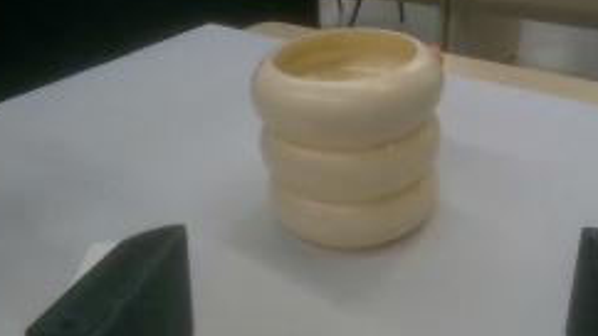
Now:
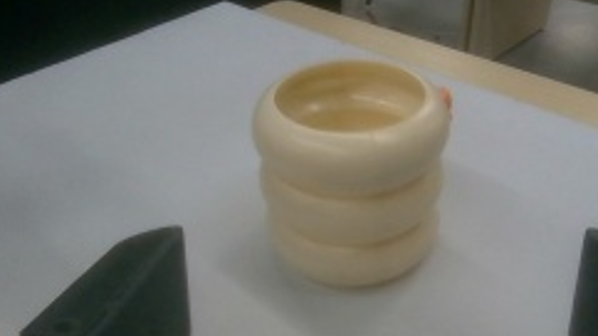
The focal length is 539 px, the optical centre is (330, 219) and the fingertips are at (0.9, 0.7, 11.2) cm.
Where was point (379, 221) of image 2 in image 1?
[380, 173]
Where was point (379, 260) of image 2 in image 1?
[383, 218]
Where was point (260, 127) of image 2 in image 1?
[259, 88]
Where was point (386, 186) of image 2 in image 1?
[386, 136]
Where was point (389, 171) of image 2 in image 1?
[387, 117]
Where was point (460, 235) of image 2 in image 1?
[462, 199]
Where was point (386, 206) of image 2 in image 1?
[387, 156]
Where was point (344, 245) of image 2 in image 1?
[348, 203]
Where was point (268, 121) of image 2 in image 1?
[266, 81]
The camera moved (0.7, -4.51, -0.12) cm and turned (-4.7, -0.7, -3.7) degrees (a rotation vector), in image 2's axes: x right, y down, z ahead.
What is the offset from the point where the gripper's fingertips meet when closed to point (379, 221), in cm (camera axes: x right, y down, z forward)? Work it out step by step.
In image 1: (380, 173)
Lens distortion: small
Corrected for the turn = (380, 173) rotated by (4.7, 0.7, 3.7) degrees = (392, 132)
Disparity in y = 132 - 221 = -89 px
Pixels from centre = 132 - 219 = -87 px
Depth = (focal length × move down - pixels from centre × move ahead) / disparity = (539 × (-4.51) - (-87) × (-0.12)) / (-89) = (-2430.89 - 10.44) / (-89) = -2441.33 / (-89) = 27.4 cm
Right of the camera = (x - centre x) × depth / focal length = (379 - 330) × 27.4 / 539 = 2.5 cm
Down from the camera = (y - centre y) × depth / focal length = (221 - 219) × 27.4 / 539 = 0.1 cm
From the fingertips = (right, down, depth) - fingertips = (2.5, 0.1, 27.4) - (0.9, 0.7, 11.2) = (1.6, -0.6, 16.2) cm
Between the fingers? no
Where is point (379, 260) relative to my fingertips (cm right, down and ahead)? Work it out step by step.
In image 1: (383, 218)
Lens distortion: small
Corrected for the turn = (383, 218) rotated by (4.7, 0.7, 3.7) degrees = (391, 177)
Disparity in y = 177 - 260 = -83 px
Pixels from centre = 177 - 219 = -42 px
Depth = (focal length × move down - pixels from centre × move ahead) / disparity = (539 × (-4.51) - (-42) × (-0.12)) / (-83) = (-2430.89 - 5.04) / (-83) = -2435.93 / (-83) = 29.3 cm
Right of the camera = (x - centre x) × depth / focal length = (379 - 330) × 29.3 / 539 = 2.7 cm
Down from the camera = (y - centre y) × depth / focal length = (260 - 219) × 29.3 / 539 = 2.2 cm
From the fingertips = (right, down, depth) - fingertips = (2.7, 2.2, 29.3) - (0.9, 0.7, 11.2) = (1.8, 1.5, 18.1) cm
Between the fingers? no
